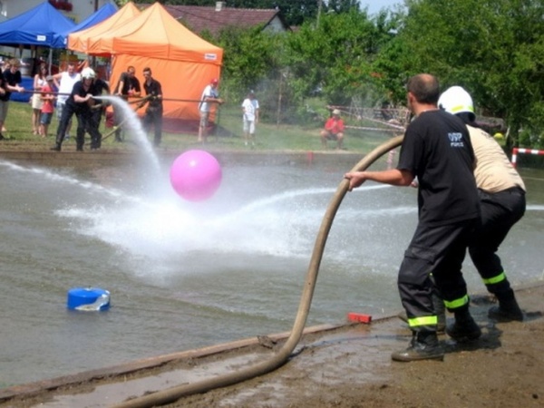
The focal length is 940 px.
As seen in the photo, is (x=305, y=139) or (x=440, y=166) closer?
(x=440, y=166)

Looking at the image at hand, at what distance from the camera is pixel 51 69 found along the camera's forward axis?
3706cm

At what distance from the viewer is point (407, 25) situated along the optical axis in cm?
3544

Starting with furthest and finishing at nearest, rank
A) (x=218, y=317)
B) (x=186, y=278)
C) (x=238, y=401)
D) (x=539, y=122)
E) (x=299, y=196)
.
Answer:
(x=539, y=122) → (x=299, y=196) → (x=186, y=278) → (x=218, y=317) → (x=238, y=401)

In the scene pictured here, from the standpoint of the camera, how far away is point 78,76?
23.0 m

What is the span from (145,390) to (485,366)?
252cm

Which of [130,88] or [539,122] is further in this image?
[539,122]

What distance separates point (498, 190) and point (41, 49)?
37.7 meters

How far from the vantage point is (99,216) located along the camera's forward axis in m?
12.8

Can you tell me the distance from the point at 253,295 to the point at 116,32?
66.0 ft

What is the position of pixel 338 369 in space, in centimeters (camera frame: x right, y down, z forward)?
(45, 111, 628)

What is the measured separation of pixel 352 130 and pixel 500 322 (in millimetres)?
28060

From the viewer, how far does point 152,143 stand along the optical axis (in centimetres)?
2262

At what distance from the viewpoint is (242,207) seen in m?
14.5

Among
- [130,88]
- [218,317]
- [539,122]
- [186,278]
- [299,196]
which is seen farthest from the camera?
[539,122]

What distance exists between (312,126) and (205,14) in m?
41.4

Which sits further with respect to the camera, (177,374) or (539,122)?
(539,122)

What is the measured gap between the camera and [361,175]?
21.0 ft

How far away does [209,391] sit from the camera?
5.57m

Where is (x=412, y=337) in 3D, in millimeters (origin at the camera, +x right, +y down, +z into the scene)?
(1055, 1007, 7062)

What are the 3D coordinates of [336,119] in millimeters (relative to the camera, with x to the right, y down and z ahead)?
(1984, -2594, 28688)

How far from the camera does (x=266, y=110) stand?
36.1 metres

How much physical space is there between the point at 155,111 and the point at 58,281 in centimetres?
1345
